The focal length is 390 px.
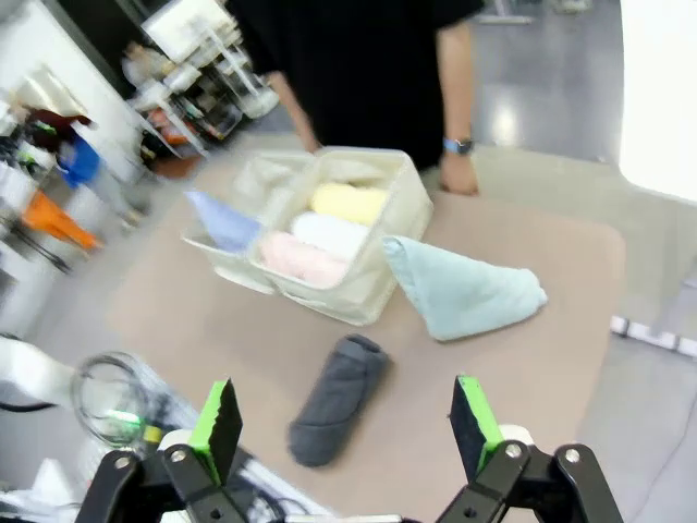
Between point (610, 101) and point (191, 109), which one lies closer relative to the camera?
point (610, 101)

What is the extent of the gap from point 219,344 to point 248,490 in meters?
0.309

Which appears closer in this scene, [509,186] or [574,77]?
[509,186]

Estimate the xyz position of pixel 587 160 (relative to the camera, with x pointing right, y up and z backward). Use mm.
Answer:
(1182, 538, -1670)

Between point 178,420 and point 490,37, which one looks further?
point 490,37

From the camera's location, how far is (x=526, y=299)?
542mm

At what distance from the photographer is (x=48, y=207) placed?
2.800 m

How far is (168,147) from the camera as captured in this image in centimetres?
338.3

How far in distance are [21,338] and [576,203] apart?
16.435 ft

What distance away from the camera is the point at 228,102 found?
10.087 feet

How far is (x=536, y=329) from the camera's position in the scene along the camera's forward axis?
1.791 feet

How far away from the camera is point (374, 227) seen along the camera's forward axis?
0.596 metres

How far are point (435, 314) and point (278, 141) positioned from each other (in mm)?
2612

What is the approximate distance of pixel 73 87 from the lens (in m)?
3.041

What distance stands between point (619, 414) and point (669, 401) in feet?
0.688

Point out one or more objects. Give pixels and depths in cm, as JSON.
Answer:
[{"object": "yellow roll", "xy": [350, 202], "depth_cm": 73.0}, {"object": "white roll", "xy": [331, 231], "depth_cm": 70.8}, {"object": "pale mint cone", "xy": [463, 289], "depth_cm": 51.8}, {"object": "dark grey roll", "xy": [338, 398], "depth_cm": 54.6}, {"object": "pale pink roll", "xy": [296, 256], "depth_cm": 69.6}]

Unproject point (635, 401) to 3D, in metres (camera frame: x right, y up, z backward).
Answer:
(1.021, -0.470, -1.097)

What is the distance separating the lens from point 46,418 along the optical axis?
2311 millimetres
